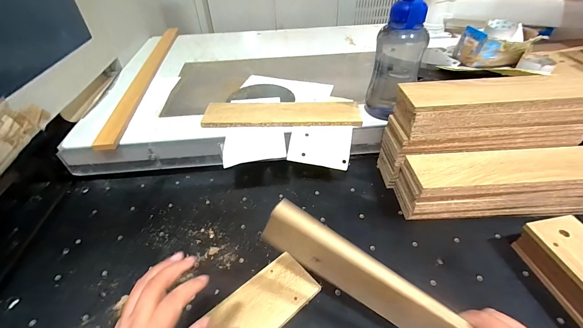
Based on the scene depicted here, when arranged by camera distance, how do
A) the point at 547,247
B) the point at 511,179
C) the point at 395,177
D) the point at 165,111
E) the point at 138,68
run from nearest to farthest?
the point at 547,247
the point at 511,179
the point at 395,177
the point at 165,111
the point at 138,68

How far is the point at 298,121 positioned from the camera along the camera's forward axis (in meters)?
0.640

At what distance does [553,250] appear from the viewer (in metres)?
0.437

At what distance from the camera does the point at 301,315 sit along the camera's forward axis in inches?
17.44

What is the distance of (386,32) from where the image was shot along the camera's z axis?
550mm

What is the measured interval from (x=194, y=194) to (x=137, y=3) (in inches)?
31.42

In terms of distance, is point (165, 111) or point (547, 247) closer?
point (547, 247)

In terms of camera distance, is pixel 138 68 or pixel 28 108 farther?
pixel 138 68

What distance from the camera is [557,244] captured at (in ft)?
1.446

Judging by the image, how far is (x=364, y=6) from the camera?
193.3 centimetres

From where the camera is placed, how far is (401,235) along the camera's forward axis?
1.801ft

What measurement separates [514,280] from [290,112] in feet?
1.751

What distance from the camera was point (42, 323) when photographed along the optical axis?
17.43 inches

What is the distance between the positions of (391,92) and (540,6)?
0.692 metres

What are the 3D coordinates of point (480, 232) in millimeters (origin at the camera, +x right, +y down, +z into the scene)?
(370, 135, 546)

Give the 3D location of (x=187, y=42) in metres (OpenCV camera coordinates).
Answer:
(-0.375, -0.438, 1.005)

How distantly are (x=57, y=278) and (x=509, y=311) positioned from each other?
762 millimetres

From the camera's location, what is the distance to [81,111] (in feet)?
2.356

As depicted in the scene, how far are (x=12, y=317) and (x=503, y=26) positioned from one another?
128.0 centimetres

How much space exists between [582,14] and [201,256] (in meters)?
1.235

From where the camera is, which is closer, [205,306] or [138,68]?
[205,306]

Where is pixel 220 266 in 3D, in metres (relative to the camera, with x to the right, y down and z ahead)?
(-0.128, 0.186, 0.508)

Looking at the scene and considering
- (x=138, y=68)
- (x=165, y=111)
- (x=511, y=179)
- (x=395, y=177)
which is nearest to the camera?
(x=511, y=179)
